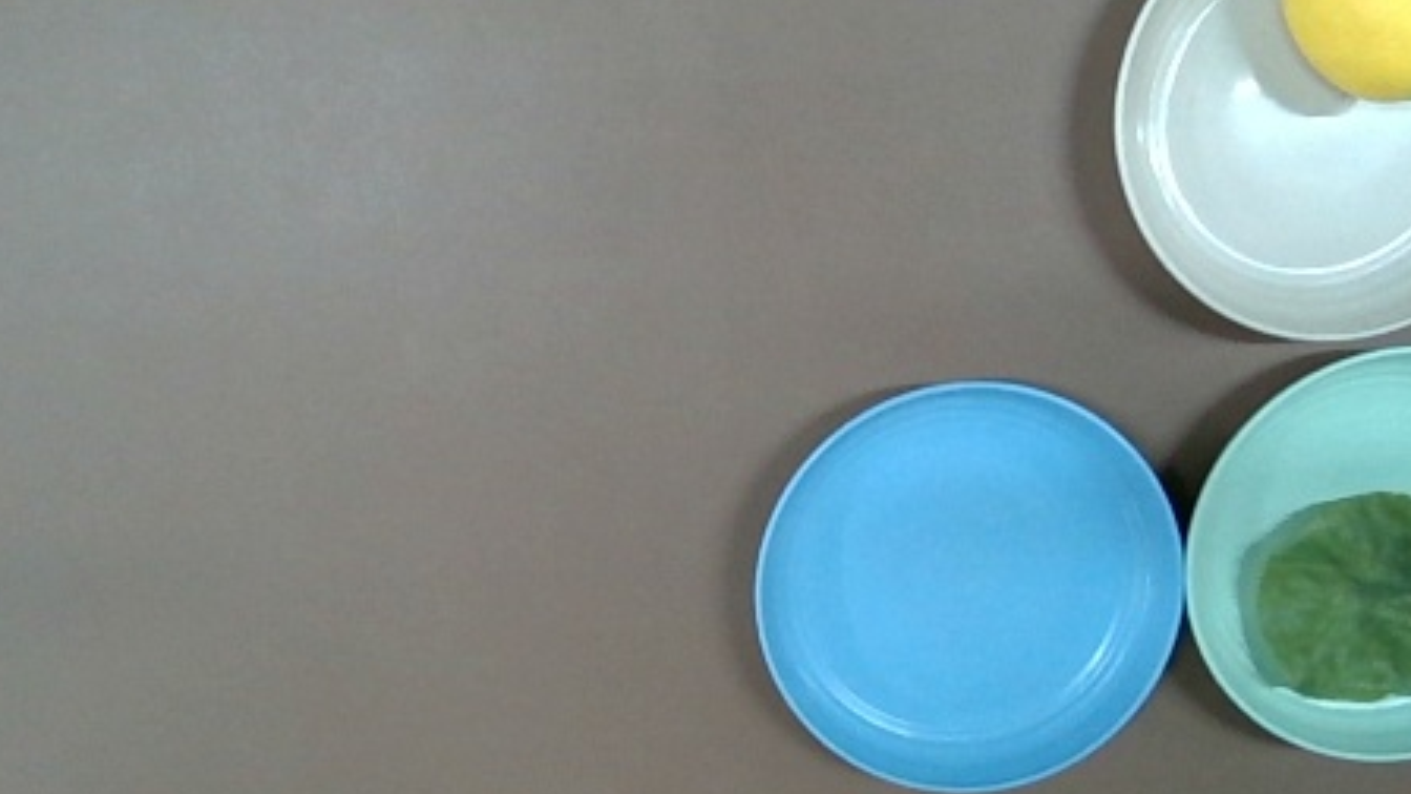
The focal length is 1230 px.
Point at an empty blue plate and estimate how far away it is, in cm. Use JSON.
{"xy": [968, 587], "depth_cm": 57.9}
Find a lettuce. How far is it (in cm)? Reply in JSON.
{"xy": [1381, 593], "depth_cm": 57.2}
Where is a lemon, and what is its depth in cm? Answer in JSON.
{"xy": [1387, 4], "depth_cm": 47.4}
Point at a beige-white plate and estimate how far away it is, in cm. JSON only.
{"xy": [1283, 206], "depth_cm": 54.5}
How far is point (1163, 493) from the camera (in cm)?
54.9
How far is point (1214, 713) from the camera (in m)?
0.593
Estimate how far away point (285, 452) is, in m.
0.583
